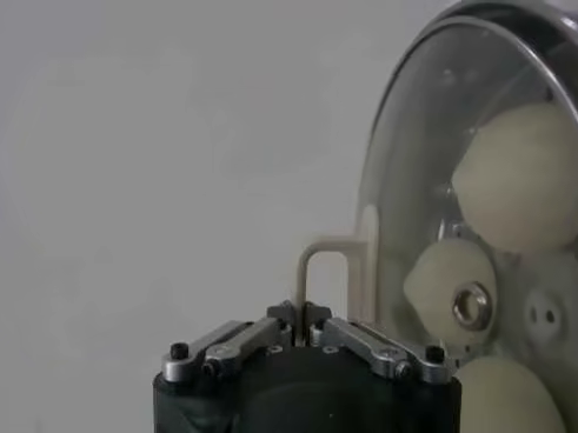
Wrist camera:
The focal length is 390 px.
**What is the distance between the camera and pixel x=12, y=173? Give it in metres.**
0.521 metres

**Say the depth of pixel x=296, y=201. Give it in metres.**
0.556 metres

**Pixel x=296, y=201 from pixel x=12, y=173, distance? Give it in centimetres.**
39.8 centimetres

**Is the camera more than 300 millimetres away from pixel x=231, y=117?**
yes

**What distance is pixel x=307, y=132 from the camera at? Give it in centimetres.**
56.5 centimetres

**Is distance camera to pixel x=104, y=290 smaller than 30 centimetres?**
no

